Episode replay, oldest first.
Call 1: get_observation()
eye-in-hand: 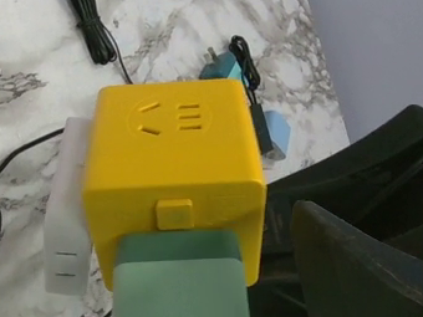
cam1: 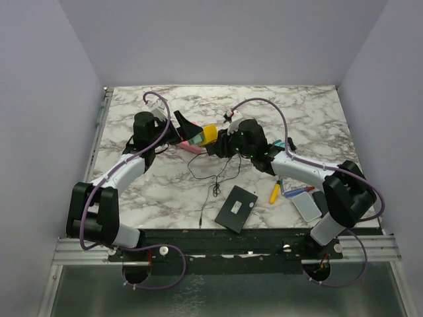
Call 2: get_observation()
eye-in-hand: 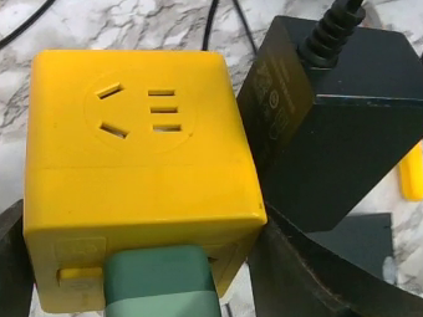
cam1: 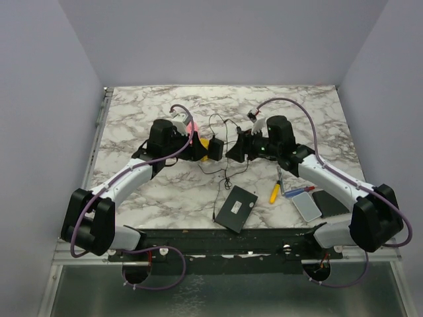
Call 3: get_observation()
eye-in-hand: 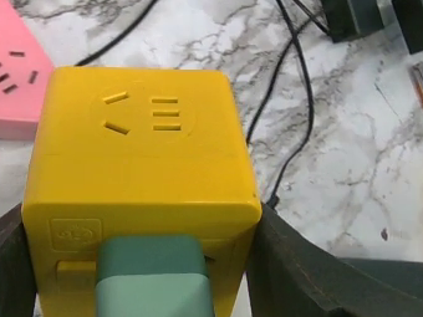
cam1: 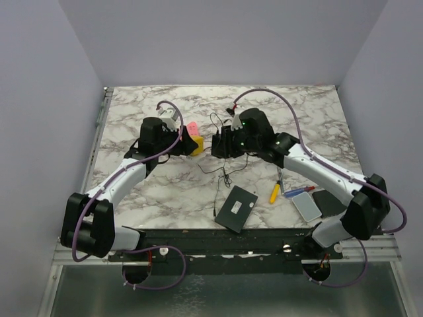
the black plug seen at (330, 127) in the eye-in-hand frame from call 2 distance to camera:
4.9 inches
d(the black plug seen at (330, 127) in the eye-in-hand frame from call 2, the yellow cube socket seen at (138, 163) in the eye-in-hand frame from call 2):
1.9 inches
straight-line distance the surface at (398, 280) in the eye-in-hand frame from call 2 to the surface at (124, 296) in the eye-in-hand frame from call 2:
13.7 inches
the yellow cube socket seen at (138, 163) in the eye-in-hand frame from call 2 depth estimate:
4.7 inches
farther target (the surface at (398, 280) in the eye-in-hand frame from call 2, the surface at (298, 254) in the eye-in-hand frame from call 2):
The surface at (398, 280) in the eye-in-hand frame from call 2
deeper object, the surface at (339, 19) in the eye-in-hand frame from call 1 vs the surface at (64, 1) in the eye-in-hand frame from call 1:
The surface at (339, 19) in the eye-in-hand frame from call 1
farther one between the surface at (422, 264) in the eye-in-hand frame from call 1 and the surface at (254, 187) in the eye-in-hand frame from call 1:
The surface at (254, 187) in the eye-in-hand frame from call 1
